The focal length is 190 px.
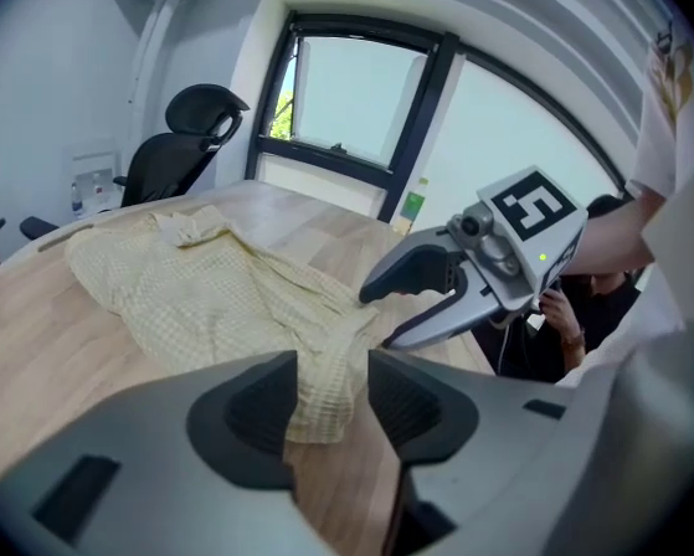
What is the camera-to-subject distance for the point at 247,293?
187 mm

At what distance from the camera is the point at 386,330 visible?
0.761ft

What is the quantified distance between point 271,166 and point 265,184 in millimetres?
527

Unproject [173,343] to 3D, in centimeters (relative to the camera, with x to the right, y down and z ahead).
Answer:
(-13.5, 5.5, 11.0)

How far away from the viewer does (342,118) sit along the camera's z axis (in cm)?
98.4

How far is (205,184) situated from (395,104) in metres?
1.211

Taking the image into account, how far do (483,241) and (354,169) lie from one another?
97.3cm

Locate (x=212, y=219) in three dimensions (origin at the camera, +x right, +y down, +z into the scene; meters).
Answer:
(-0.246, -0.106, 0.283)

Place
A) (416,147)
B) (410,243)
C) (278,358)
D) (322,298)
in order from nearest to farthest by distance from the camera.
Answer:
1. (278,358)
2. (410,243)
3. (322,298)
4. (416,147)

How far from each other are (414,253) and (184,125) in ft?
1.941

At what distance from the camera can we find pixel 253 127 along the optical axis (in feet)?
2.694

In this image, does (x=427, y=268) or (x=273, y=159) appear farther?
(x=273, y=159)

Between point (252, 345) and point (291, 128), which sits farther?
point (291, 128)

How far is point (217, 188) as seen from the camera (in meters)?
0.467

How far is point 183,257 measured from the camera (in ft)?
0.627

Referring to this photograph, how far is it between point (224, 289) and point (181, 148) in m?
0.456

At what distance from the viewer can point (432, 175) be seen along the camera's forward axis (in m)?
0.894

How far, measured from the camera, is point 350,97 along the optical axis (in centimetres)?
87.5

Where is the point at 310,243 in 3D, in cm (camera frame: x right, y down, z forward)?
(-7.0, -6.7, 35.7)

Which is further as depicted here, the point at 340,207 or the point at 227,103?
the point at 340,207

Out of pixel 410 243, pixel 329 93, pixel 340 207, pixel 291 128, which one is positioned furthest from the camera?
pixel 291 128

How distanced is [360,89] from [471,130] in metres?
0.698

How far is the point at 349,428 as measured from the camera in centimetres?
12.8
